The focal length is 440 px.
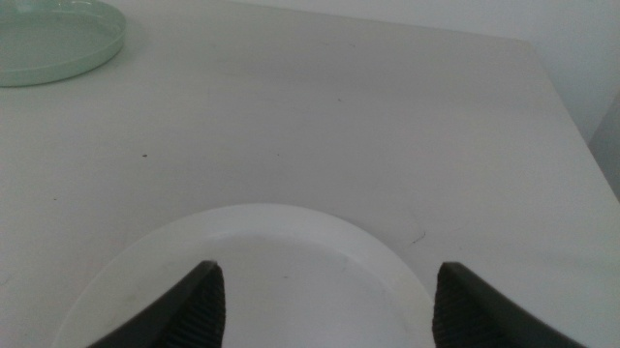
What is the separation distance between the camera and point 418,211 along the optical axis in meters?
0.312

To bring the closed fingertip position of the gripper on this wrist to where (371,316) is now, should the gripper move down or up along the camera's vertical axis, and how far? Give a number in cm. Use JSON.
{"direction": "down", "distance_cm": 4.6}

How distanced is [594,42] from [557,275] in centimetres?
43.0

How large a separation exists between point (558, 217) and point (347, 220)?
0.157 metres

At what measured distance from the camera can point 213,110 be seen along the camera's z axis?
1.285 ft

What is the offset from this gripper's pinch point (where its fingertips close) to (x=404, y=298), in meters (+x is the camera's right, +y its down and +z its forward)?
(0.045, 0.037, 0.121)

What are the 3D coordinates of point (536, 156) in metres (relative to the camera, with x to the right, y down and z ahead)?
(0.195, -0.015, 0.380)

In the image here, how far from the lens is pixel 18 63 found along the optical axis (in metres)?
0.425

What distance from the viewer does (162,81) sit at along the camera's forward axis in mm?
423

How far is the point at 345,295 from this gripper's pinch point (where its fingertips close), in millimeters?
132

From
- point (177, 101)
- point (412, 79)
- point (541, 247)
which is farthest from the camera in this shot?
point (412, 79)

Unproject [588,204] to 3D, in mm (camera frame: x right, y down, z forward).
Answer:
(211, 24, 334)

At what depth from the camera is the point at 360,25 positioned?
0.573 m

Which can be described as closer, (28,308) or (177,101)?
(28,308)

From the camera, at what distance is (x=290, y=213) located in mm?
276

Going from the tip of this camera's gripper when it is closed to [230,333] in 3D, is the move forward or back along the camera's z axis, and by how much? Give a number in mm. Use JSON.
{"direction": "forward", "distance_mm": 105}

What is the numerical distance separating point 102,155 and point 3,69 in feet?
0.592

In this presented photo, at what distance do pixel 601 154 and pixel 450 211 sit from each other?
44.2 centimetres

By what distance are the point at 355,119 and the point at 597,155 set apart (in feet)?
1.441

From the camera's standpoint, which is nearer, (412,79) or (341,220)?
(341,220)

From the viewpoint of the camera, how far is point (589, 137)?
2.134 feet

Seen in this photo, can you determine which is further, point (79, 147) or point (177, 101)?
point (177, 101)

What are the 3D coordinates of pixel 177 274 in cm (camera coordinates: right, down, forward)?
(-7.4, 5.7, 24.6)

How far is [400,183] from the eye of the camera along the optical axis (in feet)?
1.099

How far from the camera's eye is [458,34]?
57.5 centimetres

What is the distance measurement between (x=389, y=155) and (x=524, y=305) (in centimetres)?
15.3

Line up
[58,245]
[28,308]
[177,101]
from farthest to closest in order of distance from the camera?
[177,101] → [58,245] → [28,308]
